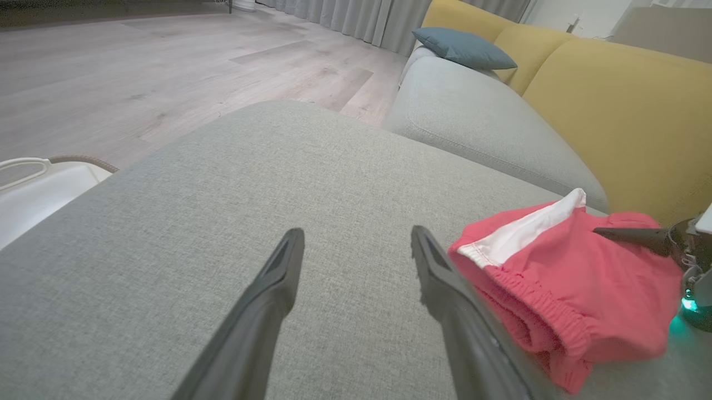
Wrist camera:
(1) Given the blue pillow at x=461, y=46 and the garment at x=561, y=289, return the one farther from the camera. Reply in plain English.
Solution: Of the blue pillow at x=461, y=46 and the garment at x=561, y=289, the one farther from the camera is the blue pillow.
(2) So how far away from us is the surface at x=113, y=106 in this picture? Reply in plain English.
Solution: The z-distance from the camera to the surface at x=113, y=106 is 90.9 centimeters.
(3) depth of the surface at x=642, y=383
Reply in plain English.
Solution: The picture puts the surface at x=642, y=383 at a depth of 19.7 centimeters.
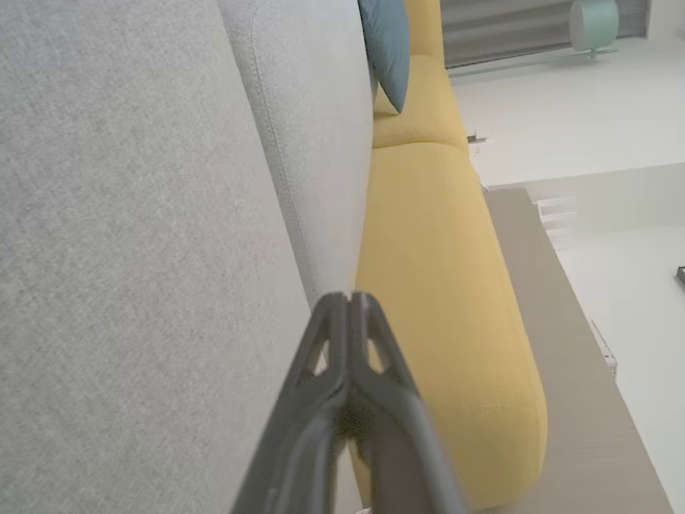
(4) Given the surface at x=518, y=196 and the blue pillow at x=386, y=14, return the one farther from the camera. Reply in plain English.
Solution: Of the surface at x=518, y=196 and the blue pillow at x=386, y=14, the one farther from the camera is the surface at x=518, y=196.
(5) So how far away from us is the surface at x=147, y=280 in this picture? Reply in plain English.
Solution: The z-distance from the camera to the surface at x=147, y=280 is 22.5 centimeters.
(6) depth of the surface at x=429, y=173
Reply in plain English.
Solution: The picture puts the surface at x=429, y=173 at a depth of 148.7 centimeters.
